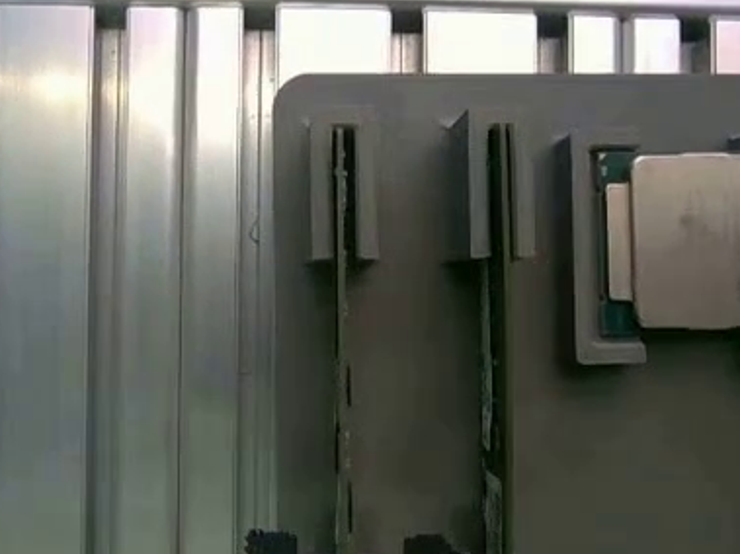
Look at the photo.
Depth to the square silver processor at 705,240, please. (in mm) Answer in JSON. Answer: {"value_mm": 193}
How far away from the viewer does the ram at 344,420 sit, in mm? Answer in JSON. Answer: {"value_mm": 183}
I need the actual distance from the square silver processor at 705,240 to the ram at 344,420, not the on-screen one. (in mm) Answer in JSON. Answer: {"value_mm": 98}
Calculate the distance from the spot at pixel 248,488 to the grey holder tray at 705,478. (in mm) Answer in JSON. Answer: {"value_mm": 119}
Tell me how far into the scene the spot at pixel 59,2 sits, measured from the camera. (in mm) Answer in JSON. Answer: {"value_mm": 200}
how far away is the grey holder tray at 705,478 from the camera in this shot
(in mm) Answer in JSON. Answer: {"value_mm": 205}
